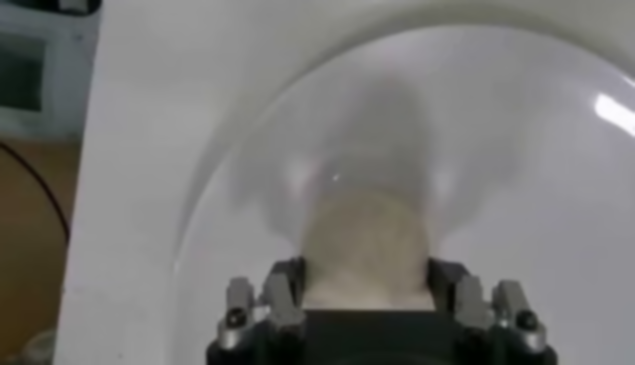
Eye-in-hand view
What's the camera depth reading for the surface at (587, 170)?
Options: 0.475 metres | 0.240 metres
0.240 metres
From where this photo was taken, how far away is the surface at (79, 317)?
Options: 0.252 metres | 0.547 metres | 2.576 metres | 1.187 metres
0.252 metres
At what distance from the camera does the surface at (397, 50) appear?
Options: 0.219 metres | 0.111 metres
0.219 metres
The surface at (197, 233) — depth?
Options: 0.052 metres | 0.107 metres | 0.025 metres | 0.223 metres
0.223 metres
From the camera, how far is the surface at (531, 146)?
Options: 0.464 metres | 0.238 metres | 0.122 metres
0.238 metres
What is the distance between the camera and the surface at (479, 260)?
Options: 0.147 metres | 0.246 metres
0.246 metres
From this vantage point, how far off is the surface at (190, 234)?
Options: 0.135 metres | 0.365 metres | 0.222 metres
0.222 metres
